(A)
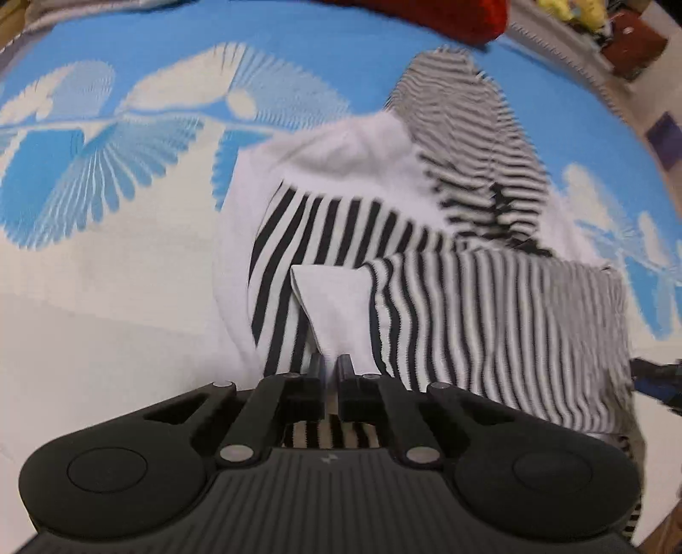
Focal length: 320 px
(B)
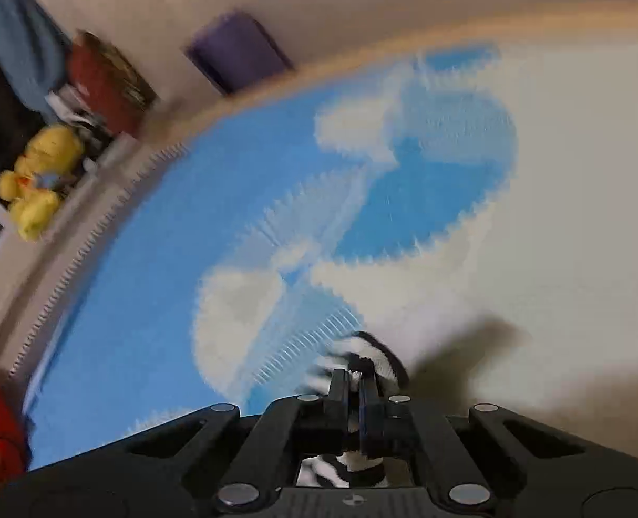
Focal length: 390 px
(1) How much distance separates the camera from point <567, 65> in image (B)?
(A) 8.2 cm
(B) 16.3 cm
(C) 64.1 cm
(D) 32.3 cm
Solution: D
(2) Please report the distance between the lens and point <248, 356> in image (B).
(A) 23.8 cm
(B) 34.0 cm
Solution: B
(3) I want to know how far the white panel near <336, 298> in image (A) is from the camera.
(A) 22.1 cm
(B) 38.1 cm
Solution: A
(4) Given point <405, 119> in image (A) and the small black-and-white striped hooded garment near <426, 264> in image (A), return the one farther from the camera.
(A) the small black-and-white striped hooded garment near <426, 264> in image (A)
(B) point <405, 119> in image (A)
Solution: B
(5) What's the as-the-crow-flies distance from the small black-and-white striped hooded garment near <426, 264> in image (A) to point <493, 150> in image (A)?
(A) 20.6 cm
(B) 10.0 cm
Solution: A
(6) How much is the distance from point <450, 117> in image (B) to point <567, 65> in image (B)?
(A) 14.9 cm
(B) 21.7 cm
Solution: A
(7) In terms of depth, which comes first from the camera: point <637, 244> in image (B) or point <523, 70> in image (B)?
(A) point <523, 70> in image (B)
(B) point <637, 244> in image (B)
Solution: B
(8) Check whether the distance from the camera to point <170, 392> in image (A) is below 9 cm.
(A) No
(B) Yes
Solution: A
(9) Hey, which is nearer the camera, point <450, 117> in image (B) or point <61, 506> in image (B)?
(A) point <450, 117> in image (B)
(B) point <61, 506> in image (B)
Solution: B
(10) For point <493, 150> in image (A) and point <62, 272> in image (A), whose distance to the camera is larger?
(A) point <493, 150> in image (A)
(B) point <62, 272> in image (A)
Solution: A
